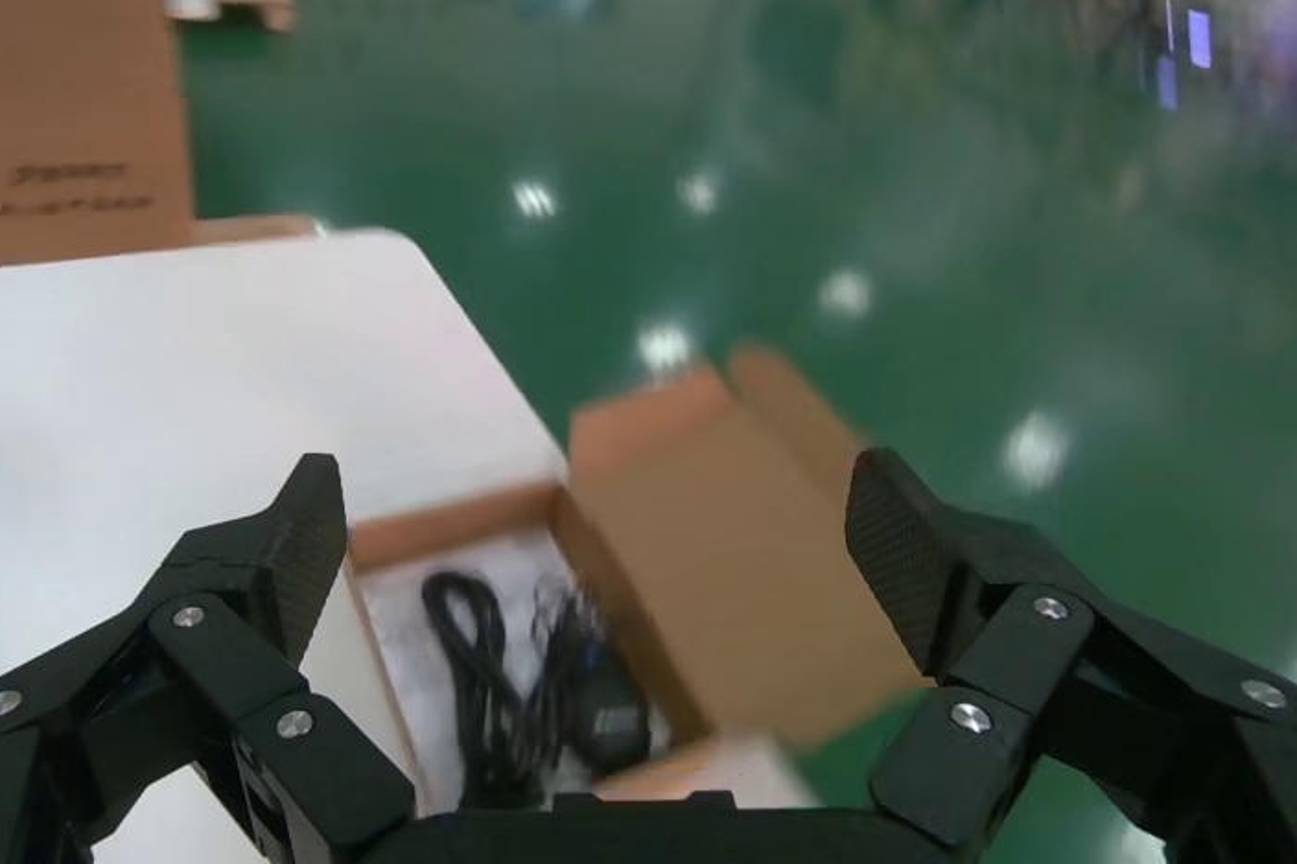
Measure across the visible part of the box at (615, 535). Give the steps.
Real size ≈ 24.7 cm
Edges: (572, 423), (694, 741)
Apparent size = sqrt((694 - 572)^2 + (741 - 423)^2) = 341 px
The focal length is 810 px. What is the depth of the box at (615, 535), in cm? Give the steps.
Depth = focal length * real size / apparent size = 810 * 24.7 / 341 = 58.7 cm
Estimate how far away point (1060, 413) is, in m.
1.80
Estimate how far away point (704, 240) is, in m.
2.24
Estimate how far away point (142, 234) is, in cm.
151.1
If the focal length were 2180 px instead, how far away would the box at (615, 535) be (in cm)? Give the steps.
Depth = focal length * real size / apparent size = 2180 * 24.7 / 341 = 157.9 cm
